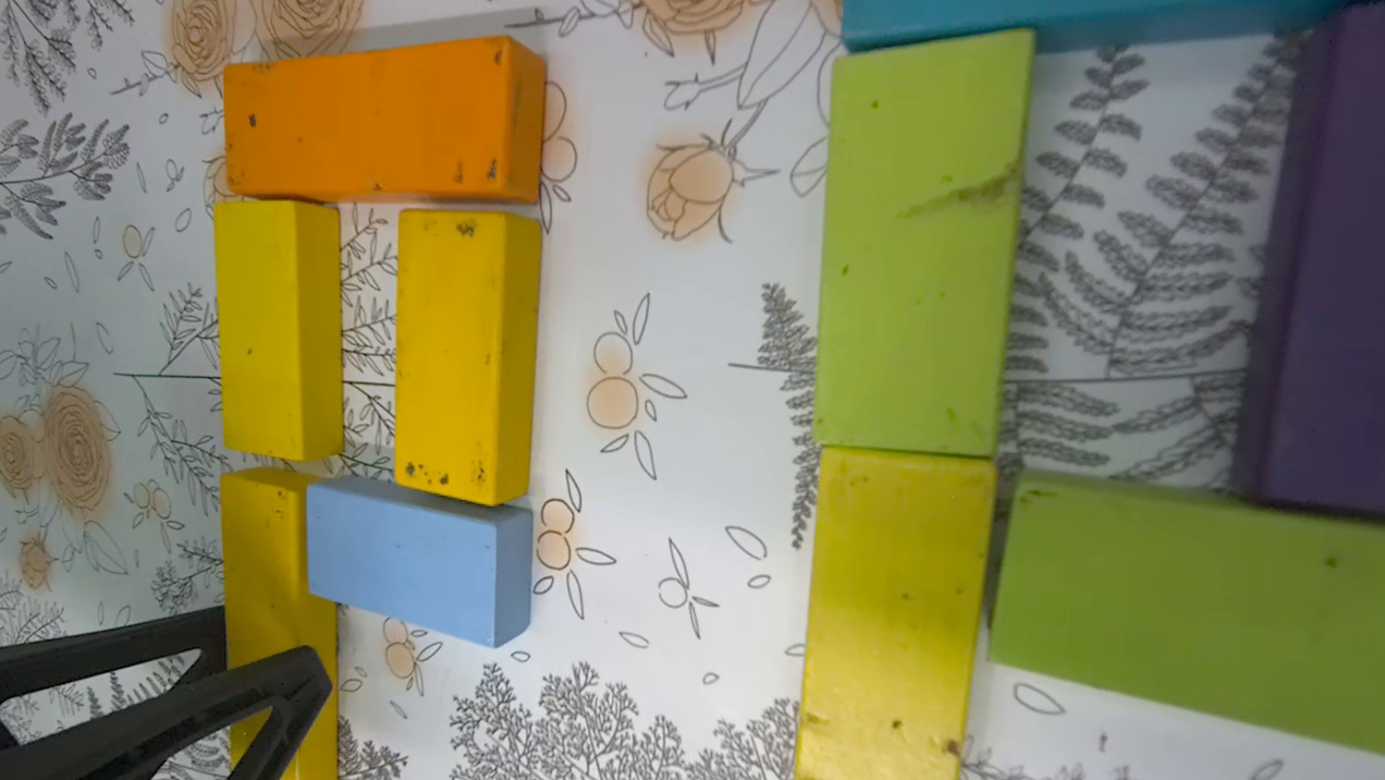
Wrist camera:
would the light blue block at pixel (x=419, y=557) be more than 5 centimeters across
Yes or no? No.
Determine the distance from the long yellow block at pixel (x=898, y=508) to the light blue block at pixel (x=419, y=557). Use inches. It's about 4.3 inches.
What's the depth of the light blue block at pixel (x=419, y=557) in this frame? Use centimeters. Looks like 17.6 centimeters.
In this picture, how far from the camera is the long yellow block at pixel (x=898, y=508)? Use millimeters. Looks like 126 millimeters.
